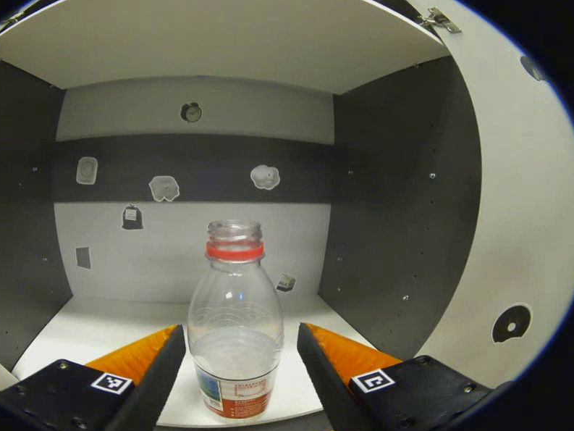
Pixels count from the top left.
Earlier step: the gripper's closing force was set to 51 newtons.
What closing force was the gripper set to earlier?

It was set to 51 newtons.

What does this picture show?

A clear plastic bottle with a red ring at its neck stands inside a white and dark grey box-like compartment, with a gripper's orange fingers on either side of it.

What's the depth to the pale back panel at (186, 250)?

34.5 centimeters

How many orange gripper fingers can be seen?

Two

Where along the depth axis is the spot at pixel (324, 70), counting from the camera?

27.8 centimeters

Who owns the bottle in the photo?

The photo can't show who owns the bottle, so I can't tell.

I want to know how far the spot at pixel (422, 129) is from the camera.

21.3 centimeters

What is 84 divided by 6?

14

